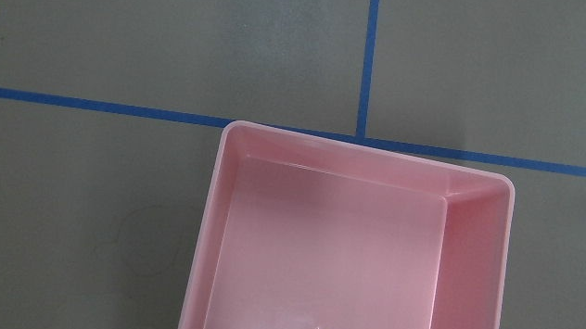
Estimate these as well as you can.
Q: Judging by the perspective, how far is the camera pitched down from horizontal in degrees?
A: 81°.
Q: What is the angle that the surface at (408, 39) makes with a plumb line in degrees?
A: 90°.
